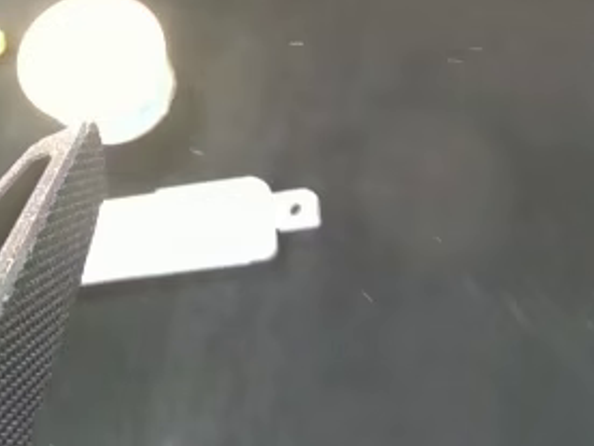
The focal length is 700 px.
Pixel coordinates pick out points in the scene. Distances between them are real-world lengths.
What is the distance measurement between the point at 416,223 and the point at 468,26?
4.25 inches

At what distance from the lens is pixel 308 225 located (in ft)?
1.066

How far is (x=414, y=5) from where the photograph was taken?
0.357m

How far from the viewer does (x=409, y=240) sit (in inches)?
12.76

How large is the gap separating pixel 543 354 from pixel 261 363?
12.4cm

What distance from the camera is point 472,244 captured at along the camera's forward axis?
322 millimetres

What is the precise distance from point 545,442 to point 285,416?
0.111 m

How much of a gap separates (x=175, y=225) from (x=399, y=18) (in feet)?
0.509

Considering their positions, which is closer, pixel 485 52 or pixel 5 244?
pixel 5 244

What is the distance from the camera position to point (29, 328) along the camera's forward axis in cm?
9.7

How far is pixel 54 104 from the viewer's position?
313mm

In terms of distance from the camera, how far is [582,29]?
0.348m

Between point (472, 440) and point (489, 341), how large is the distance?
0.140 feet

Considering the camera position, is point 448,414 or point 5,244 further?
point 448,414

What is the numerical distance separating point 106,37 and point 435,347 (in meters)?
0.205

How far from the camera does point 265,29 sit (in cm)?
35.8

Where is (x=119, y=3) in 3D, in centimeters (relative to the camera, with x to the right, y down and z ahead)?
(-8.3, -10.3, 32.4)

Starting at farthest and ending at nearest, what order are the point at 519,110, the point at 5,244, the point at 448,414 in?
1. the point at 519,110
2. the point at 448,414
3. the point at 5,244

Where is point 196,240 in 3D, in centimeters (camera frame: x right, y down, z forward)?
(-4.5, 0.8, 32.1)

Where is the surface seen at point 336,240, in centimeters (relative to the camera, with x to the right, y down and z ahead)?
(1.9, 0.8, 32.6)

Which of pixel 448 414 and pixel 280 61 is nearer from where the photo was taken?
pixel 448 414

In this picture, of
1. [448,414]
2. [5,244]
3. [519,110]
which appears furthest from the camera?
[519,110]

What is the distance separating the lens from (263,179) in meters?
0.335
